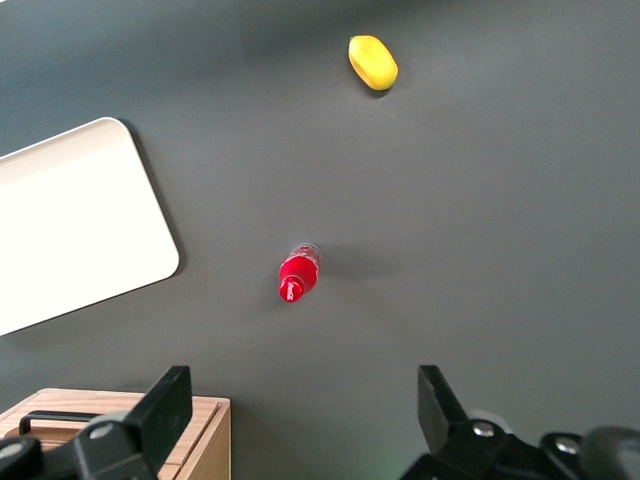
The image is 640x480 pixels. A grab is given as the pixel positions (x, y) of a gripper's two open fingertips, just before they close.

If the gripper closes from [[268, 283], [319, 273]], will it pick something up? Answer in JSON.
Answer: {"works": true}

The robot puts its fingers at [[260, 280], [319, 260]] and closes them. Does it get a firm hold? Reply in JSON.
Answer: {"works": false, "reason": "slips"}

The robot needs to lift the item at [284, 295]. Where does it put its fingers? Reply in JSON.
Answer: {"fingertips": [[274, 272], [317, 287]]}

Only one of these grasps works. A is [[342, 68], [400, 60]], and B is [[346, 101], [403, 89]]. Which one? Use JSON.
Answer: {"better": "A", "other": "slips"}

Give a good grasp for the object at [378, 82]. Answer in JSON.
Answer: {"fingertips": [[350, 78], [392, 50]]}

